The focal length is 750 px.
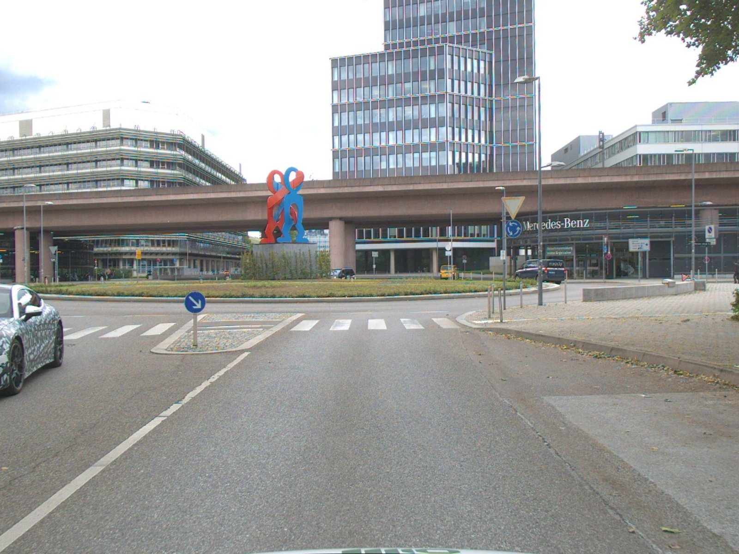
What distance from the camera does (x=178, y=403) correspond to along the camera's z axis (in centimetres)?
855

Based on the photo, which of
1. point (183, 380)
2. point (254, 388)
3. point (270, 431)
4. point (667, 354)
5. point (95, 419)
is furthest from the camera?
point (667, 354)

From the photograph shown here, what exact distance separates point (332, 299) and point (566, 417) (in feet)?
86.0

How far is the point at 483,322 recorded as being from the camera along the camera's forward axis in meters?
21.1

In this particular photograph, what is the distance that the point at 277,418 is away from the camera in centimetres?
775

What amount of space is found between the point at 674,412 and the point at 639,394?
1115 mm

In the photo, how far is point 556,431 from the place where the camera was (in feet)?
24.3

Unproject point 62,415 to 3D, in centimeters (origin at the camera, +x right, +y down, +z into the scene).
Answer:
(-332, 142, 803)

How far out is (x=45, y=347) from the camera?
11284mm

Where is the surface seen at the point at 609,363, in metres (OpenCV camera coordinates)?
(3.83, 1.31, 11.96)

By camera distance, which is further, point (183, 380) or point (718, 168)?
point (718, 168)

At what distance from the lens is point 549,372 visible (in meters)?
11.1

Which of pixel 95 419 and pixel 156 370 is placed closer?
pixel 95 419

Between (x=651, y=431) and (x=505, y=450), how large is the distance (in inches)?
63.8

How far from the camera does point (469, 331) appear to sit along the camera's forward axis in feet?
61.3

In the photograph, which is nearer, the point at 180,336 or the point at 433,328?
the point at 180,336

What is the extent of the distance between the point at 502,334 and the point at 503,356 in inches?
166

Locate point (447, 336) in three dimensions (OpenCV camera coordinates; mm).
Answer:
(1822, 1315, 17411)

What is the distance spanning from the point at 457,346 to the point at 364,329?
4358 mm

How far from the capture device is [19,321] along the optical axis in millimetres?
10193

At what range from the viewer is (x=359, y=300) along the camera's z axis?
34.2m

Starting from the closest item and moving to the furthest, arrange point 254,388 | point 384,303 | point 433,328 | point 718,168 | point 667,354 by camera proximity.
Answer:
1. point 254,388
2. point 667,354
3. point 433,328
4. point 384,303
5. point 718,168

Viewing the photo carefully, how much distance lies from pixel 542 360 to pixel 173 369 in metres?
6.02
